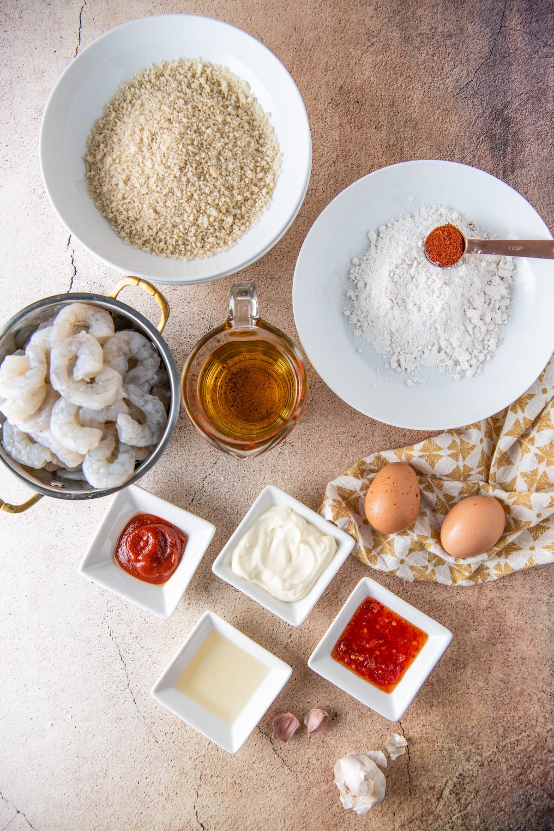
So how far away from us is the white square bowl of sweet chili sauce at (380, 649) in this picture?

It's 18.2 inches away.

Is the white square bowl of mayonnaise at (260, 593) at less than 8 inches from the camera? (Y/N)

N

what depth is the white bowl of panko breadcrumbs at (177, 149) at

16.1 inches.

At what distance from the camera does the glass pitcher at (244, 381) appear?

It's about 18.5 inches away.

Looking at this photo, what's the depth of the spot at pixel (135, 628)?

19.7 inches or so.

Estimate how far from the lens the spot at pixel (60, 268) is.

The depth is 19.9 inches.

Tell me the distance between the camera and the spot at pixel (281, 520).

17.9 inches.

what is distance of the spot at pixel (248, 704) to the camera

18.3 inches, roughly.

